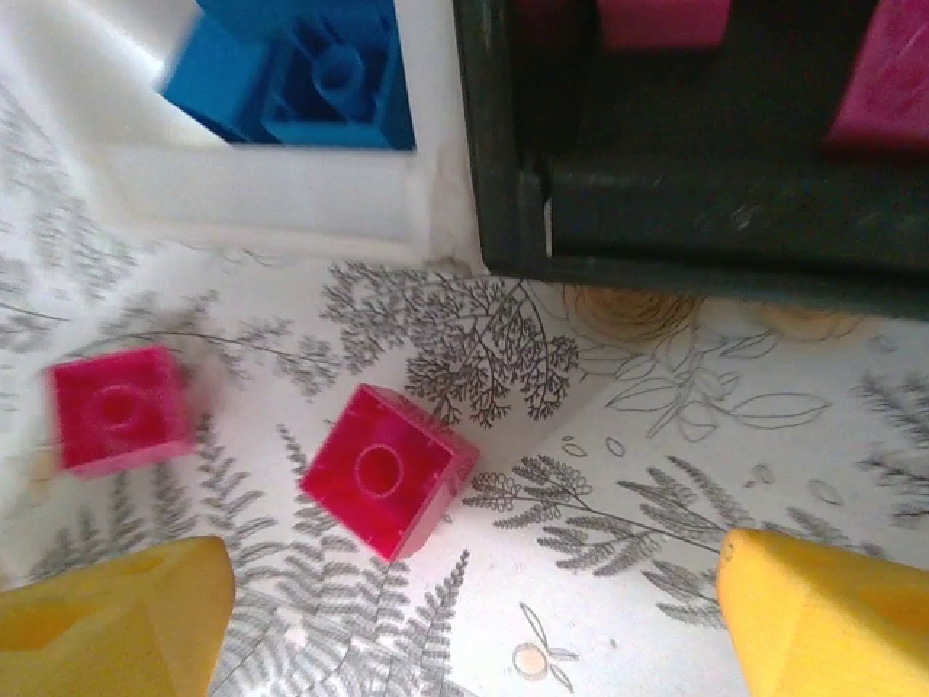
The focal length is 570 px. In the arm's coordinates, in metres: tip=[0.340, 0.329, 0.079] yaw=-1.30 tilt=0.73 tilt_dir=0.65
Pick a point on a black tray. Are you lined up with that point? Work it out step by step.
Black tray: at (682, 173)
Going straight down, the gripper lands at: (543, 533)
Gap right in the image ≈ 0.040 m
Gap up in the image ≈ 0.068 m
Image right, in the arm's axes = (cos(yaw), sin(yaw)) = (cos(-1.30), sin(-1.30)) = (0.267, -0.964)
Image up, in the arm's axes = (-sin(yaw), cos(yaw)) = (0.964, 0.267)
Move = gap right * image right + gap up * image up = 0.040 * (0.267, -0.964) + 0.068 * (0.964, 0.267) = (0.076, -0.020) m
Target = tip + move = (0.340, 0.329) + (0.076, -0.020) = (0.416, 0.309) m
Distance to move = sqrt(0.076^2 + (-0.020)^2) = 0.079 m
Lined up (within 0.02 m)? 0.079 >= 0.02, so no
